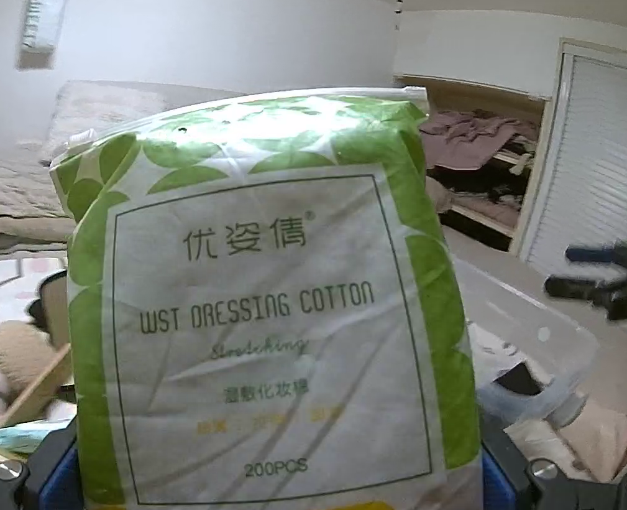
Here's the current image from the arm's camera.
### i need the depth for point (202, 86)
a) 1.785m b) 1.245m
b

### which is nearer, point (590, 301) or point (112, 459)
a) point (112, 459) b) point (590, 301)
a

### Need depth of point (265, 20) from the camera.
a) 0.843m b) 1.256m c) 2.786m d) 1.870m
b

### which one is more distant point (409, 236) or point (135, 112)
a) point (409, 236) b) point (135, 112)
b

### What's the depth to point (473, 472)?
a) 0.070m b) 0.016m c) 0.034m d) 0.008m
a

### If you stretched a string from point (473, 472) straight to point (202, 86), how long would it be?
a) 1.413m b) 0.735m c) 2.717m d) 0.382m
a

